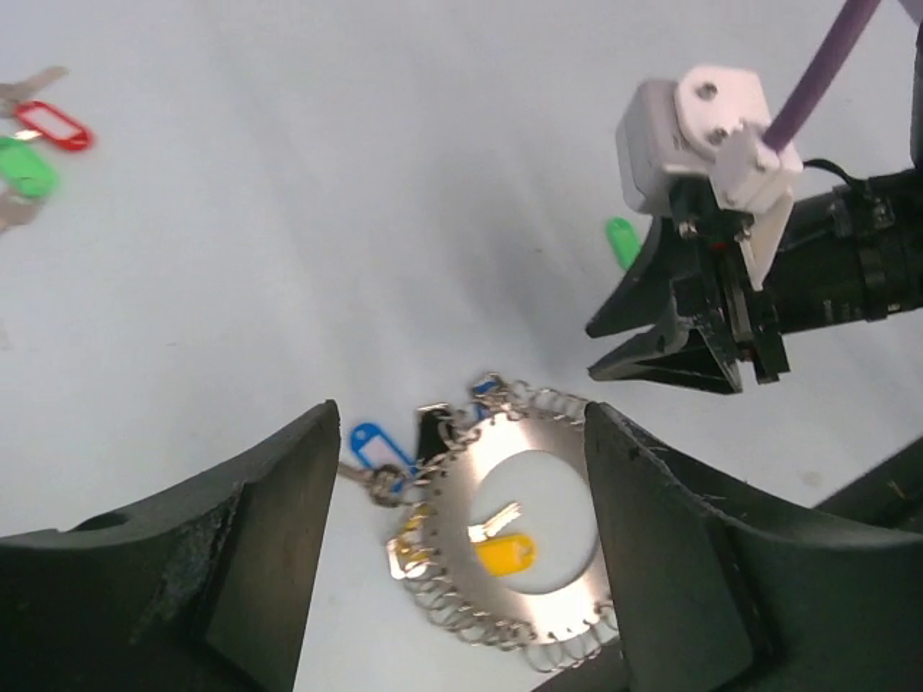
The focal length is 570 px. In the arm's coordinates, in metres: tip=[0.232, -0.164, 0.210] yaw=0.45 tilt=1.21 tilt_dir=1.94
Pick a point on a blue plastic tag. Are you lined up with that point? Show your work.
Blue plastic tag: at (378, 443)
Spot straight below the gripper: (393, 484)
Gap right in the picture ≈ -0.010 m
Gap up in the picture ≈ 0.025 m
Picture right, in the arm's axes = (cos(yaw), sin(yaw)) = (cos(0.45), sin(0.45)) = (0.900, 0.435)
Picture up, in the arm's axes = (-sin(yaw), cos(yaw)) = (-0.435, 0.900)
Move = gap right × picture right + gap up × picture up = -0.010 × (0.900, 0.435) + 0.025 × (-0.435, 0.900) = (-0.020, 0.018) m
Target = tip + move = (0.232, -0.164) + (-0.020, 0.018) = (0.212, -0.146) m
Length of the move = √((-0.020)² + 0.018²) = 0.027 m
Lined up (within 0.02 m)? 0.027 ≥ 0.02, so no
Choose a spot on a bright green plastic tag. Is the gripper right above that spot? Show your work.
Bright green plastic tag: at (622, 241)
Spot straight below the gripper: (393, 484)
Gap right in the picture ≈ 0.164 m
Gap up in the picture ≈ 0.181 m
Picture right, in the arm's axes = (cos(yaw), sin(yaw)) = (cos(0.45), sin(0.45)) = (0.900, 0.435)
Picture up, in the arm's axes = (-sin(yaw), cos(yaw)) = (-0.435, 0.900)
Move = gap right × picture right + gap up × picture up = 0.164 × (0.900, 0.435) + 0.181 × (-0.435, 0.900) = (0.069, 0.234) m
Target = tip + move = (0.232, -0.164) + (0.069, 0.234) = (0.301, 0.070) m
Length of the move = √(0.069² + 0.234²) = 0.244 m
Lined up (within 0.02 m)? 0.244 ≥ 0.02, so no
